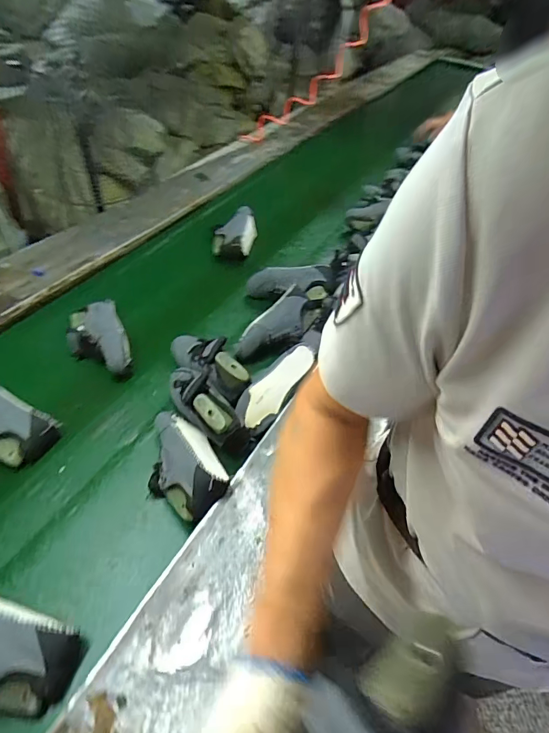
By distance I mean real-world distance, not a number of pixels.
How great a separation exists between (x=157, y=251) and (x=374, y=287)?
1.283 m

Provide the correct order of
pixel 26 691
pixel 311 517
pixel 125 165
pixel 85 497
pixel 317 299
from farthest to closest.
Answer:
pixel 125 165 > pixel 317 299 > pixel 85 497 > pixel 26 691 > pixel 311 517

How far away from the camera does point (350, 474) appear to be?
15.75 inches

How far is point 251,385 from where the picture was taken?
959 millimetres

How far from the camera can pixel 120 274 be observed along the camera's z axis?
50.98 inches

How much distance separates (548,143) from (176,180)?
1.677 meters

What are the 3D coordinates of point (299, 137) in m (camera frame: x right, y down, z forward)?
(0.120, -1.078, 1.974)

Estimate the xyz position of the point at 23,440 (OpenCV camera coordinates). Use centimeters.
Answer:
(-52.3, 15.3, 87.3)

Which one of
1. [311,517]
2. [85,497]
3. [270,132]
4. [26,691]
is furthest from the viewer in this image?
[270,132]

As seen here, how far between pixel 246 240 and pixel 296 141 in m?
0.868

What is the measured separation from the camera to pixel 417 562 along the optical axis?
0.427m

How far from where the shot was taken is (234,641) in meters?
0.671

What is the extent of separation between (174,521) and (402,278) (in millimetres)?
741

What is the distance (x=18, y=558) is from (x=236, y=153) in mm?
1707

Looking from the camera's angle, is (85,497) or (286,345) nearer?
(85,497)

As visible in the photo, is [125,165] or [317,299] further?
[125,165]

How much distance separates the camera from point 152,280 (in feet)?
4.320

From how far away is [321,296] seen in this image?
1.184 m

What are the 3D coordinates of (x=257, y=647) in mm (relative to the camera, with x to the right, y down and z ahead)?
(-13, 223, 333)

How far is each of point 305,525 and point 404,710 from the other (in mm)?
146

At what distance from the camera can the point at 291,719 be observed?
0.295 m

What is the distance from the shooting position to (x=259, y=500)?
2.669ft

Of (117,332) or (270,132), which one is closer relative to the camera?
(117,332)
